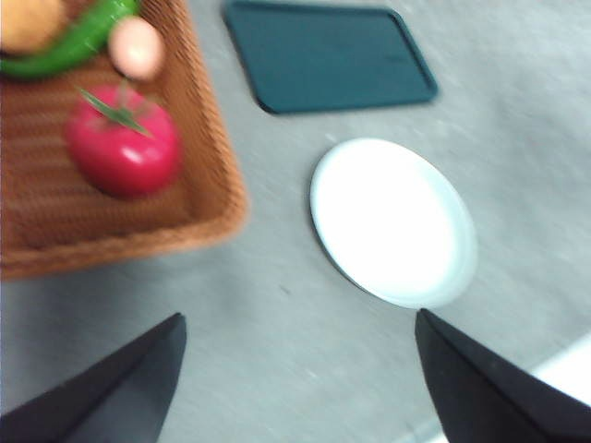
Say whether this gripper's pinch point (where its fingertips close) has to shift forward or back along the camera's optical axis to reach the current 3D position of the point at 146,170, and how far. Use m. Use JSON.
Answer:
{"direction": "forward", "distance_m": 0.182}

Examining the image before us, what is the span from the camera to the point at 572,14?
856 mm

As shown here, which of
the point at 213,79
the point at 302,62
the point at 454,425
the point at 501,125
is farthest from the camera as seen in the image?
the point at 501,125

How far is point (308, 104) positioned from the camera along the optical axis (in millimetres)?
476

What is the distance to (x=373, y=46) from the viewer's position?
1.861 ft

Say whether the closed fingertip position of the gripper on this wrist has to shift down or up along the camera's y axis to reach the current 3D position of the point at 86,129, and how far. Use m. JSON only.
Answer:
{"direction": "up", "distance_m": 0.095}

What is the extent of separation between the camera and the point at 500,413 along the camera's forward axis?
0.08 meters

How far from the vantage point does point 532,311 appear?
474 mm

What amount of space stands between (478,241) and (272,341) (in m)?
0.28

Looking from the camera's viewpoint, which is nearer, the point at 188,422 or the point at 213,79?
the point at 188,422

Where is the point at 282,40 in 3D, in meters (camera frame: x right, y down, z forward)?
(-0.025, -0.220, 0.508)

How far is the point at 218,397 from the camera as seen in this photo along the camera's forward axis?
0.32 m

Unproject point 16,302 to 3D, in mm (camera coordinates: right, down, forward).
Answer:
(-205, 57, 301)

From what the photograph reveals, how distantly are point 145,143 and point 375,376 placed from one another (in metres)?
0.27

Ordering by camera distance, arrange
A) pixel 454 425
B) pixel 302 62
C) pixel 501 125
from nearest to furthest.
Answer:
pixel 454 425 → pixel 302 62 → pixel 501 125

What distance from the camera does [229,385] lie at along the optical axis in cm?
32.9

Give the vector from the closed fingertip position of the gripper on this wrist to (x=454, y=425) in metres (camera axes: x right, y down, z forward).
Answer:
(0.035, 0.018, -0.024)

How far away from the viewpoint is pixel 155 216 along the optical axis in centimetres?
35.8

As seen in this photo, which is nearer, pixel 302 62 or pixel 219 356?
pixel 219 356

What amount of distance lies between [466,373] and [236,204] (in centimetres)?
25.2

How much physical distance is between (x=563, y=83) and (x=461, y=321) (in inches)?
20.62

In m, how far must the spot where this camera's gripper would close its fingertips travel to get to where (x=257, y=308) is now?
0.25

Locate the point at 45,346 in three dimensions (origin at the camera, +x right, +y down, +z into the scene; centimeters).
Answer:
(-18.1, 8.8, 29.6)

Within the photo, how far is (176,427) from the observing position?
0.998 feet

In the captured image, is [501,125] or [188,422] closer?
[188,422]

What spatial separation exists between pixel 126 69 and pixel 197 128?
9.1 cm

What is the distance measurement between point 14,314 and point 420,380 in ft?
1.10
